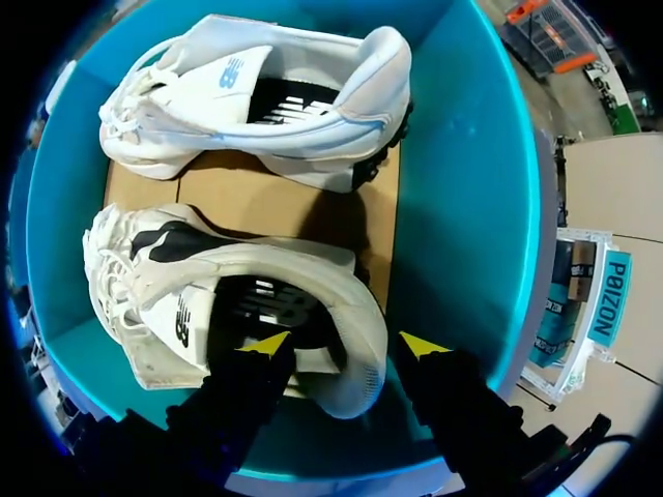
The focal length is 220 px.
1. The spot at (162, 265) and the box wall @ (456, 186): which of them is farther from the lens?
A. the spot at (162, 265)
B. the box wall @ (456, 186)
B. the box wall @ (456, 186)
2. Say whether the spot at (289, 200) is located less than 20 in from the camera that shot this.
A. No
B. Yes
B. Yes
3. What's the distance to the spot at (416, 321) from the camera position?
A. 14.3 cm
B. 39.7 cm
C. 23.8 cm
A. 14.3 cm
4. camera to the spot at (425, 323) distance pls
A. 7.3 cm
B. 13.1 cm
B. 13.1 cm
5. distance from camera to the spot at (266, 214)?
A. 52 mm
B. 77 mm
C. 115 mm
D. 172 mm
D. 172 mm
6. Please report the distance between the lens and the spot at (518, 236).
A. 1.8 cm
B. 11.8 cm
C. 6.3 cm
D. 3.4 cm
C. 6.3 cm
